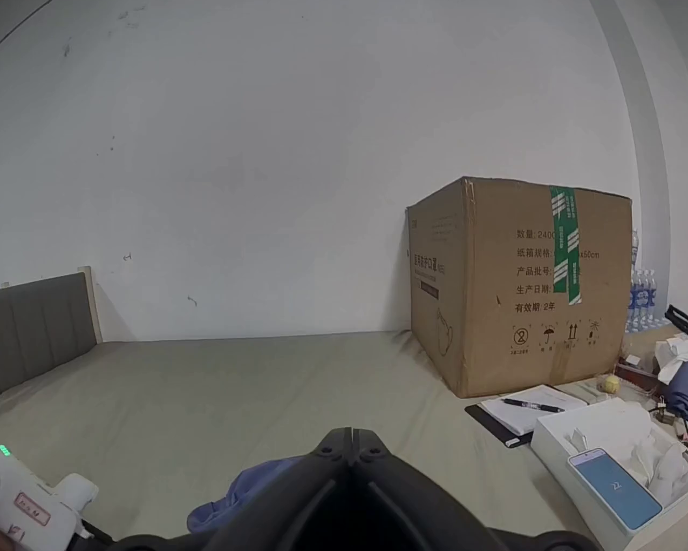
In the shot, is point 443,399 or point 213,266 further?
point 213,266

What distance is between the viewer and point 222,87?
1.145m

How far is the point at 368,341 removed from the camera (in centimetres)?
110.8

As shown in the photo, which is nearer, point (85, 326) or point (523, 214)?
point (523, 214)

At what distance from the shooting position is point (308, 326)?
49.30 inches

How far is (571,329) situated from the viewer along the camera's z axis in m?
0.618

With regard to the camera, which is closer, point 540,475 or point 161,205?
point 540,475

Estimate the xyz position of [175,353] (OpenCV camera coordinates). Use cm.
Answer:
(-64.6, 28.4, 103.7)

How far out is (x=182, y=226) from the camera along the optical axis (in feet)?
3.949

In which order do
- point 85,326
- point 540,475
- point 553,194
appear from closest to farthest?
point 540,475
point 553,194
point 85,326

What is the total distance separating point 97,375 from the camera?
2.610 ft

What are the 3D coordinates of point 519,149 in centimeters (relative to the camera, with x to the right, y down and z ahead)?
(79.5, -59.3, 119.0)

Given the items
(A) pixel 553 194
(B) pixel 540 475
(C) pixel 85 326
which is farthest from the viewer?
(C) pixel 85 326

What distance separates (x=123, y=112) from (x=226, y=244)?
3.035ft

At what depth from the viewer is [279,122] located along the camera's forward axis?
1.169m

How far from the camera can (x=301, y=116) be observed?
116.8 cm

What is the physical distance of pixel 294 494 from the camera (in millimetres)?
66

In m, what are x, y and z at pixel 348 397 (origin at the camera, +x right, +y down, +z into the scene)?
(0.011, 0.282, 0.673)

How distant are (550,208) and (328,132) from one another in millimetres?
897

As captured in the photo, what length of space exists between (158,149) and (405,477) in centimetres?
152.6

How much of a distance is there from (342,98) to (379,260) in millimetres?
699

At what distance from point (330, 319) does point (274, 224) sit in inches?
17.70

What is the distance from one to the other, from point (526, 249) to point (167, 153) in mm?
1407
